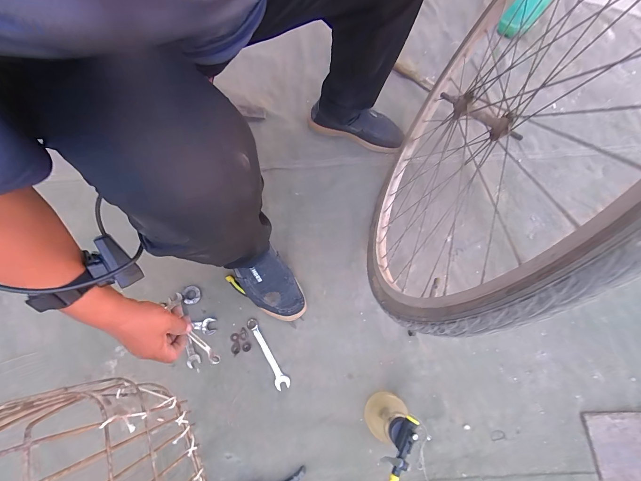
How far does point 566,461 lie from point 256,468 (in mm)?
553

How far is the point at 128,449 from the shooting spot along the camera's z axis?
1.713ft

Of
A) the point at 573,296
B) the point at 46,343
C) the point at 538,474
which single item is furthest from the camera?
the point at 46,343

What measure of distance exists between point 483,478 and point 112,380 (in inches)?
24.12

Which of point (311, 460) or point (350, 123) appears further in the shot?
point (350, 123)

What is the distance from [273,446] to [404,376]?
28.2cm

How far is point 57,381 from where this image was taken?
0.539m

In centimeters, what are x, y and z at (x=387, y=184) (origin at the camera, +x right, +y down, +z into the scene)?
(16.3, -13.7, 69.7)

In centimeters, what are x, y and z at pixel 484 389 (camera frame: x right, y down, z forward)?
(31.9, 29.1, 55.8)

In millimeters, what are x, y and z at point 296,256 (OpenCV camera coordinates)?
(-57, 37, 677)

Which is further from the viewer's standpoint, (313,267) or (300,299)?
(313,267)

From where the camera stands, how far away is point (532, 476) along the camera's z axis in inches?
19.78

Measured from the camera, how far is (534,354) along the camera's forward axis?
0.577m

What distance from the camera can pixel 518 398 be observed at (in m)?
0.550

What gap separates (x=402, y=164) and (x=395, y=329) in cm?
39.0

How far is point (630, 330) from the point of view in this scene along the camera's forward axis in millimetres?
576

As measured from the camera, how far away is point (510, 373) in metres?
0.564

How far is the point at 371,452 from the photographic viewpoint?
529 mm

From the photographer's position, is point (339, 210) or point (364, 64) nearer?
point (364, 64)

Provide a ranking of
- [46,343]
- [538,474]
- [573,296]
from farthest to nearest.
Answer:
[46,343] > [538,474] > [573,296]

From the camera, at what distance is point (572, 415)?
0.535m

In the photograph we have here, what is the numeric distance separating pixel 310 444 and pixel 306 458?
0.075 feet

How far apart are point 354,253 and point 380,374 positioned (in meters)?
0.260
